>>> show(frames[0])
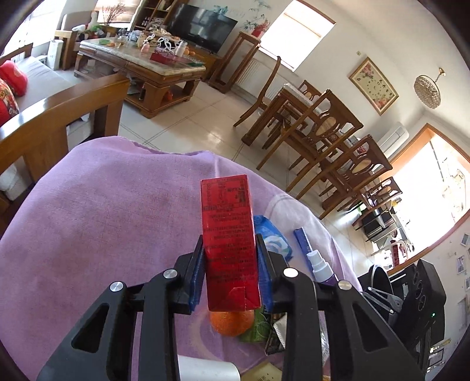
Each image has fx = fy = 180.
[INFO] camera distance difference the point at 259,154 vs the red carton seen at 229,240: 1.83 meters
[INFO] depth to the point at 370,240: 2.55 meters
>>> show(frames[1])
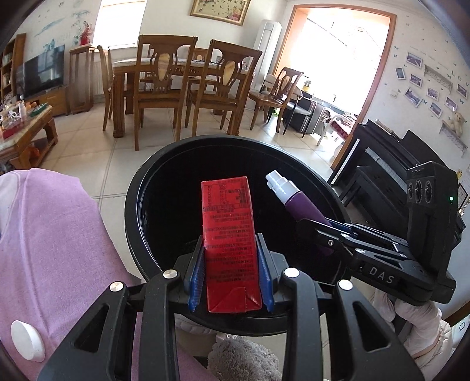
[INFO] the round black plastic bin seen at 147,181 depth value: 0.18 meters
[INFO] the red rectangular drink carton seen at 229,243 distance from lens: 0.10 meters
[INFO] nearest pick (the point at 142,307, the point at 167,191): the point at 142,307
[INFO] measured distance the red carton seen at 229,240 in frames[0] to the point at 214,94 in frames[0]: 2.76 meters
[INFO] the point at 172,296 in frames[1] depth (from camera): 0.07 meters
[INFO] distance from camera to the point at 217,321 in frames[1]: 0.10 meters
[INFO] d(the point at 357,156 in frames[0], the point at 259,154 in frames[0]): 1.04 meters
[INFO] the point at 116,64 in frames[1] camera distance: 1.01 meters
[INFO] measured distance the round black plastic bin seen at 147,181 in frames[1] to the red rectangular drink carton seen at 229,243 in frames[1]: 0.13 meters
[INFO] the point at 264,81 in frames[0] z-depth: 2.63 meters
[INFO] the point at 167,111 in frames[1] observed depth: 2.19 meters
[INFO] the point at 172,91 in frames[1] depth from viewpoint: 1.32 meters
